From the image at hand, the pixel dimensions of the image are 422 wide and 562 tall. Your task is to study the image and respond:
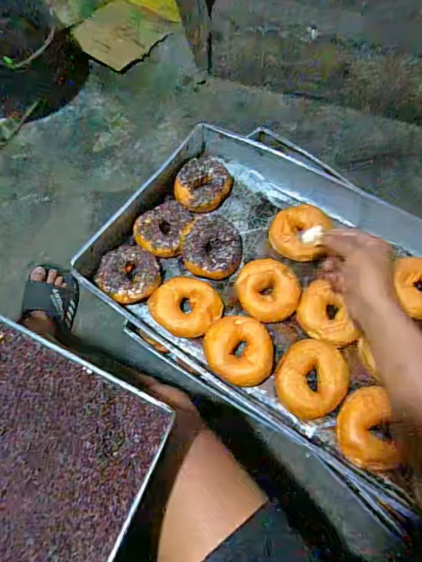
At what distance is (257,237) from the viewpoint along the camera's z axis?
0.696m

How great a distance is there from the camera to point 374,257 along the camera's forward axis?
0.510m

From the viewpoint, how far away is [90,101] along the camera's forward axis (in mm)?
1215

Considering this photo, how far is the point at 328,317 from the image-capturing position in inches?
23.59

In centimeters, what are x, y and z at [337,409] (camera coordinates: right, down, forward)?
(16.5, 16.7, 54.1)

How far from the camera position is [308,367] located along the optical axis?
0.556 meters

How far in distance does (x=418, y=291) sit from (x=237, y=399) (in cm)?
32.0

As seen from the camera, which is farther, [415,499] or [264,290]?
[264,290]

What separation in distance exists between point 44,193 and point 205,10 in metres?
0.707

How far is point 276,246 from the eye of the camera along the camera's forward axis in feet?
2.143

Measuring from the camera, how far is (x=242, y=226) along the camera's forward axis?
70.4cm

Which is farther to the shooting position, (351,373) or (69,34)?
(69,34)

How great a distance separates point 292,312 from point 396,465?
0.748ft

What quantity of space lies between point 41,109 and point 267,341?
40.02 inches

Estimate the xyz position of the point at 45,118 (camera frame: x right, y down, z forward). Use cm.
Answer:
(-48.6, -47.8, 117.2)

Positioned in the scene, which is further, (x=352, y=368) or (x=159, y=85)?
(x=159, y=85)

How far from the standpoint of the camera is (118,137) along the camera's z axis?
117.6cm

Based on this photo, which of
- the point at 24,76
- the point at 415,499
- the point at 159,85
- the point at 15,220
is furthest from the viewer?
the point at 159,85

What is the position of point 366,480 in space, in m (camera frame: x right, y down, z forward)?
(0.192, 0.245, 0.514)

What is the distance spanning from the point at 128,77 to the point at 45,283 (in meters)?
0.750

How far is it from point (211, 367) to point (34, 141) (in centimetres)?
92.2

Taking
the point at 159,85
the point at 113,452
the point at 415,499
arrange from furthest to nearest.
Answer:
the point at 159,85 → the point at 415,499 → the point at 113,452

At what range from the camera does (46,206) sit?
105.8cm
